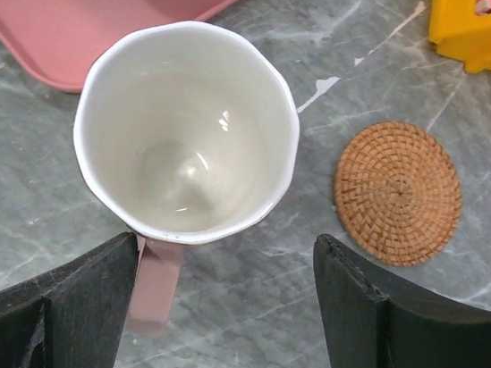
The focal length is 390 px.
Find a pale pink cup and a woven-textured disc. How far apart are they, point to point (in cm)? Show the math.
Pale pink cup: pixel (190, 95), depth ~ 18.0 cm
Woven-textured disc: pixel (398, 199), depth ~ 28.4 cm
Difference across the image ~ 14.8 cm
Depth difference = 28.4 - 18.0 = 10.4 cm
Straight-line distance = sqrt(difference across the image**2 + depth difference**2) = sqrt(14.8**2 + 10.4**2) = 18.1 cm
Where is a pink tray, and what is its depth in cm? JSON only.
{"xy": [58, 20], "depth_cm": 24.1}
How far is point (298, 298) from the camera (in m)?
0.259
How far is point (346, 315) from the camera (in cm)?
10.1
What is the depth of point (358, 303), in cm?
9.1
